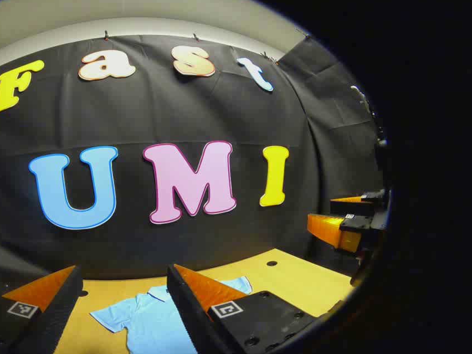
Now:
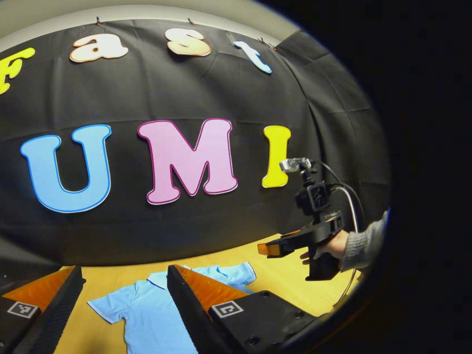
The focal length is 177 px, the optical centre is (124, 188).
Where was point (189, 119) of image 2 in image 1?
[192, 142]
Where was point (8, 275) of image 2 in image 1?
[9, 285]
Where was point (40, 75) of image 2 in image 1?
[49, 91]
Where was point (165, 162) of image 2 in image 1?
[169, 184]
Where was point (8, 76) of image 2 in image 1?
[17, 89]
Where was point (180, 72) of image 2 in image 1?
[185, 93]
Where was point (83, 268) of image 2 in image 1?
[86, 281]
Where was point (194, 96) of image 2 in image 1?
[197, 118]
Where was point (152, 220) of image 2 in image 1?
[153, 238]
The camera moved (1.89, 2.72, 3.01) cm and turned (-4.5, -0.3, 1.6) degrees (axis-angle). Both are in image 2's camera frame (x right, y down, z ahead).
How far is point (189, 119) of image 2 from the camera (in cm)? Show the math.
In image 1: (192, 142)
Lens distortion: too large to triangulate
Estimated depth ≈ 53.9 cm
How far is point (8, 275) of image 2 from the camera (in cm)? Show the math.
In image 1: (9, 285)
Lens distortion: too large to triangulate
Estimated depth ≈ 57.8 cm
